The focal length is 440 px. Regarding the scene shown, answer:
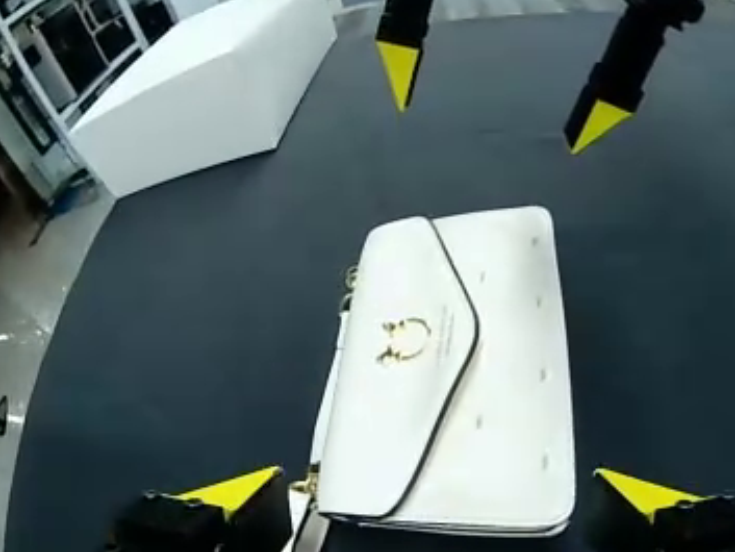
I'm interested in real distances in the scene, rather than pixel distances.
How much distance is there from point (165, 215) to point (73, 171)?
10.529 feet

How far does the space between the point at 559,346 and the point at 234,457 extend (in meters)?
0.238

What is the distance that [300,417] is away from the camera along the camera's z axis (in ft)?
0.987

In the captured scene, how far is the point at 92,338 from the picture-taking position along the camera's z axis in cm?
43.8

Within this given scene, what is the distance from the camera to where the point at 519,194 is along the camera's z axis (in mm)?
373

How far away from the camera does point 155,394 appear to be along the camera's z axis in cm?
35.6

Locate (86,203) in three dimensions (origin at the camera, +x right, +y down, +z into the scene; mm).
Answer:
(-2127, -597, 2801)

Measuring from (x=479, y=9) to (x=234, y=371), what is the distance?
2.496ft

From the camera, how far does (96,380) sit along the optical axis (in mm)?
394

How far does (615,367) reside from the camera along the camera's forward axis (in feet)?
0.831

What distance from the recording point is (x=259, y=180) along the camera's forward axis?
50.9cm

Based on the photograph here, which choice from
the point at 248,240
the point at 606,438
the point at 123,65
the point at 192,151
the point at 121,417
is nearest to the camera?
the point at 606,438

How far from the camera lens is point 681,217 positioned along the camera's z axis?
309 millimetres

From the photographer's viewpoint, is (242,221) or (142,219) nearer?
(242,221)

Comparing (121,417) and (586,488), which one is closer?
(586,488)

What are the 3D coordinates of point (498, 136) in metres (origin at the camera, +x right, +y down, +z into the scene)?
(0.133, -0.150, 0.436)

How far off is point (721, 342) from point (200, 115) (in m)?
0.586

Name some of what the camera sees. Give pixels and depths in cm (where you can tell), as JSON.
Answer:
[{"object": "quilted handbag", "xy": [469, 369], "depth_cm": 22.6}, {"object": "small gold ring-shaped clasp", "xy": [402, 336]}]
